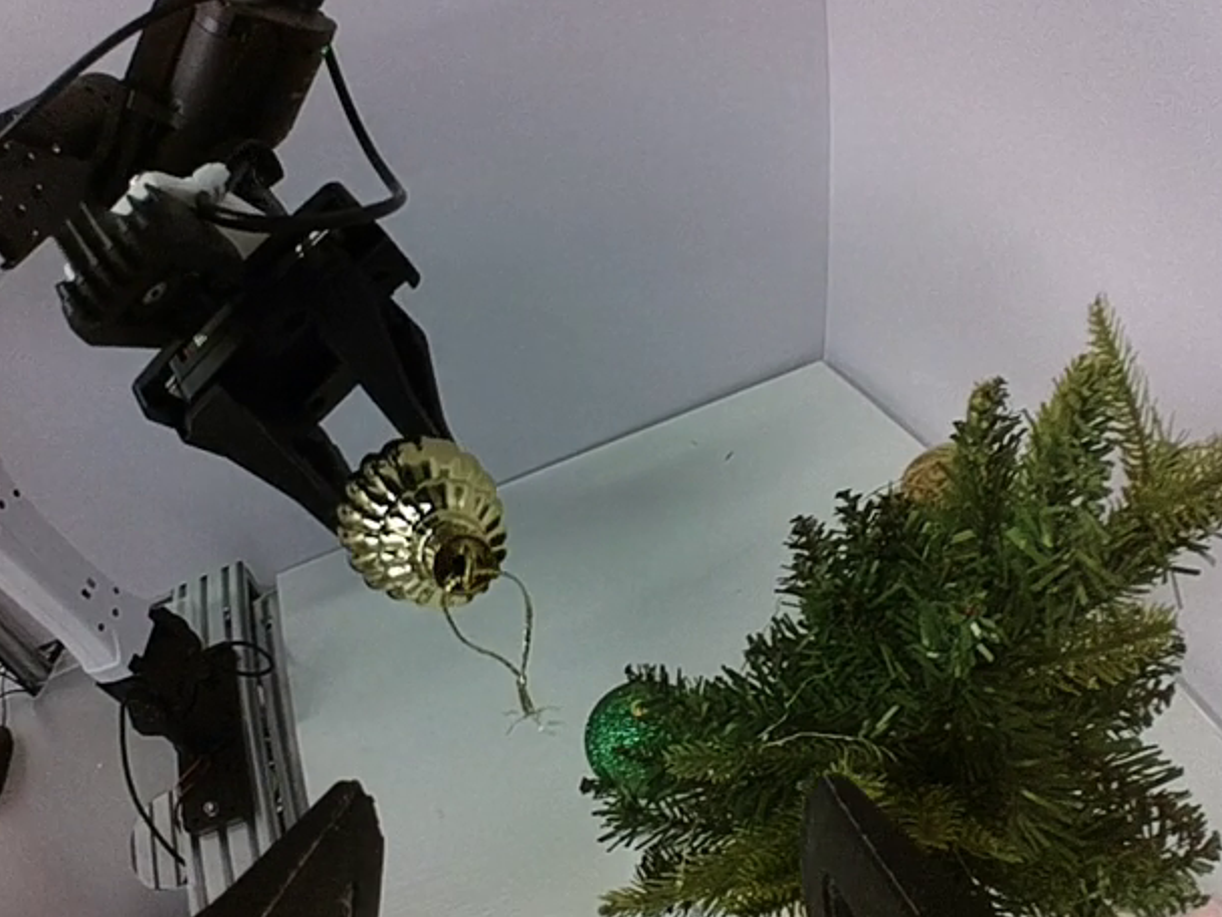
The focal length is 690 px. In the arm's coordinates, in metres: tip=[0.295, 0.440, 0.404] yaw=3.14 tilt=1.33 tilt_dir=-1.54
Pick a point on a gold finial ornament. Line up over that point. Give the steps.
Gold finial ornament: at (419, 517)
Spot straight below the gripper: below the picture
Error right in the picture ≈ -0.038 m
Error up in the picture ≈ 0.071 m
Picture right, in the arm's axes = (cos(yaw), sin(yaw)) = (cos(3.14), sin(3.14)) = (-1.000, 0.002)
Picture up, in the arm's axes = (-sin(yaw), cos(yaw)) = (-0.002, -1.000)
Move = error right × picture right + error up × picture up = -0.038 × (-1.000, 0.002) + 0.071 × (-0.002, -1.000) = (0.038, -0.071) m
Goal = tip + move = (0.295, 0.440) + (0.038, -0.071) = (0.333, 0.369) m
Distance to move = √(0.038² + (-0.071)²) = 0.081 m
Lined up already (within 0.02 m)? 0.081 ≥ 0.02, so no
